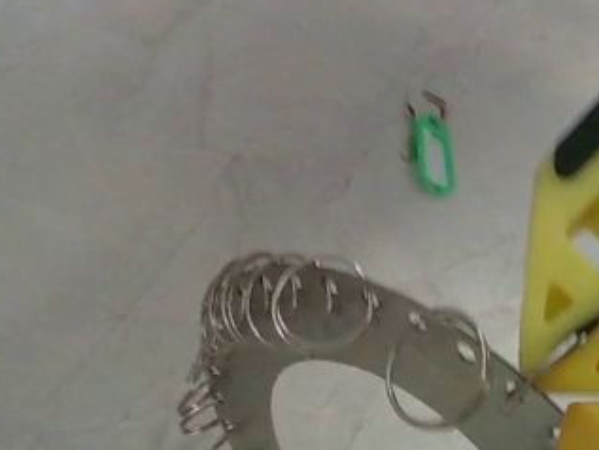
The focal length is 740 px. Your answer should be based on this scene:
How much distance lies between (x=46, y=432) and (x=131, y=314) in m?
0.05

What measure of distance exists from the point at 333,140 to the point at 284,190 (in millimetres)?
42

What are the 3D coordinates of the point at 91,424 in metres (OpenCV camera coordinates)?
(-0.074, 0.071, 0.267)

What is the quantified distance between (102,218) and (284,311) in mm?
166

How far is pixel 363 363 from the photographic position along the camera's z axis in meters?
0.16

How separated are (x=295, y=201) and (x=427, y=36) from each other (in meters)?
0.15

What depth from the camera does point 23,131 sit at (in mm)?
325

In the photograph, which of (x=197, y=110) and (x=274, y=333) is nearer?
(x=274, y=333)

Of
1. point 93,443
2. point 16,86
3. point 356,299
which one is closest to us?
point 356,299

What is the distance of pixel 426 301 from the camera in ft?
1.08

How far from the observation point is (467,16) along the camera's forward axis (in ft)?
1.47

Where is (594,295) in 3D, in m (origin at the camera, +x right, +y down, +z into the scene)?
(0.049, 0.012, 0.126)

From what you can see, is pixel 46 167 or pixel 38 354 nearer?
pixel 38 354

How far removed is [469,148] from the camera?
388 mm

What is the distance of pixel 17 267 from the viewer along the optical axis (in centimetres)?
29.0

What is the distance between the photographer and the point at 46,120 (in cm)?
33.1

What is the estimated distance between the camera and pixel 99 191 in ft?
1.04

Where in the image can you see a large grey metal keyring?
(399, 371)
